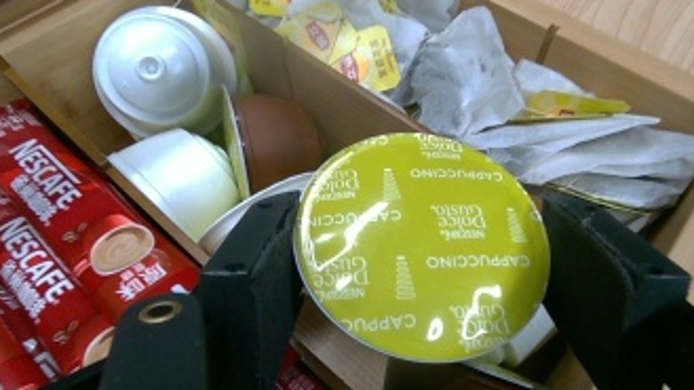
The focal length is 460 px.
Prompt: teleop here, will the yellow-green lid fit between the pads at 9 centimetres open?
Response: Yes

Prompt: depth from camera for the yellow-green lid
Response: 8.0 centimetres

